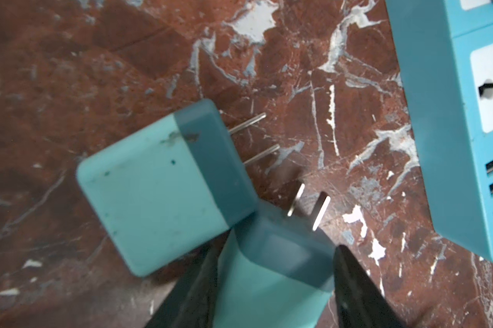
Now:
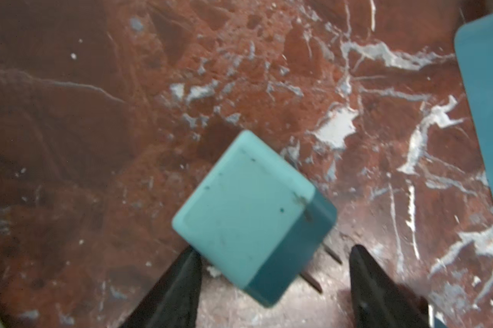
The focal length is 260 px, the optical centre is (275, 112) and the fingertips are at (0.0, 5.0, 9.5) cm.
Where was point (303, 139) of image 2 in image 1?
[219, 31]
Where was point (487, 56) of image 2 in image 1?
out of view
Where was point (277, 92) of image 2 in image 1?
out of view
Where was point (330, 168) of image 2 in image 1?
[249, 63]
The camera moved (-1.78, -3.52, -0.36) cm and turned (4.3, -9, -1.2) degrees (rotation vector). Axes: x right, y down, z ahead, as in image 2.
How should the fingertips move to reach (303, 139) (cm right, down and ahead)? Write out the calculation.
Same point in image 1: (219, 31)
Lens distortion: small
Corrected for the turn = (219, 31) rotated by (-4.3, 9, 1.2) degrees = (263, 53)
Shift in y = 53 - 139 = -86 px
Pixels from centre = 53 - 112 = -59 px
Depth = (focal length × move down - pixels from centre × move ahead) / shift = (260 × (-3.52) - (-59) × (-0.36)) / (-86) = (-915.2 - 21.24) / (-86) = -936.44 / (-86) = 10.9 cm
Right of the camera = (x - centre x) × depth / focal length = (303 - 275) × 10.9 / 260 = 1.2 cm
Down from the camera = (y - centre y) × depth / focal length = (139 - 112) × 10.9 / 260 = 1.1 cm
From the fingertips = (right, down, depth) - fingertips = (1.2, 1.1, 10.9) - (0.0, 5.0, 9.5) = (1.2, -3.9, 1.4) cm
Between the fingers? no
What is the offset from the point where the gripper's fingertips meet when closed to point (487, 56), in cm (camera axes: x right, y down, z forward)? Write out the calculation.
Same point in image 1: out of view, so can't triangulate
Estimated depth ≈ 11.1 cm
Right of the camera = (x - centre x) × depth / focal length = (487 - 275) × 11.1 / 260 = 9.1 cm
Down from the camera = (y - centre y) × depth / focal length = (56 - 112) × 11.1 / 260 = -2.4 cm
From the fingertips = (right, down, depth) - fingertips = (9.1, -2.4, 11.1) - (0.0, 5.0, 9.5) = (9.1, -7.4, 1.6) cm
Between the fingers? no
